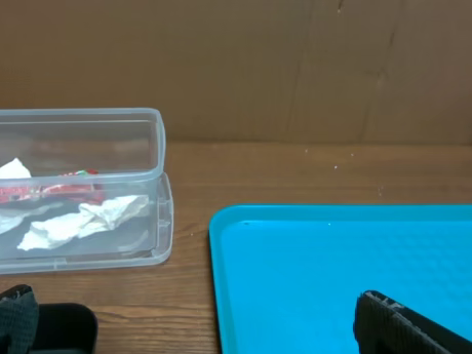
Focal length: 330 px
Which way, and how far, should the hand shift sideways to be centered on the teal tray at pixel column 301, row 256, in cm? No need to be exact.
11 cm right
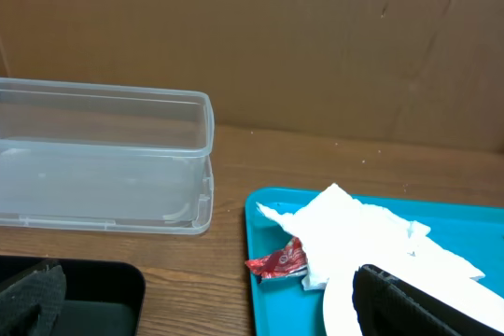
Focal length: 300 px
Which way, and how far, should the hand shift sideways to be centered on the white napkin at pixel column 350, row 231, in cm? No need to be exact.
15 cm right
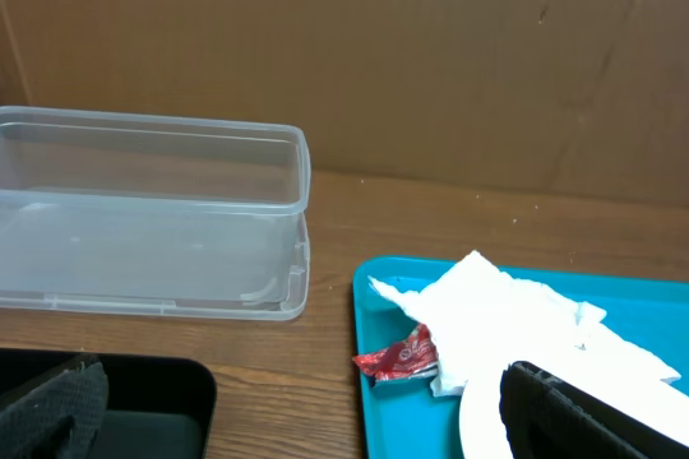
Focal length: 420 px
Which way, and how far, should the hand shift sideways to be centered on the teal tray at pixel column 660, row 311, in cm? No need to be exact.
33 cm right
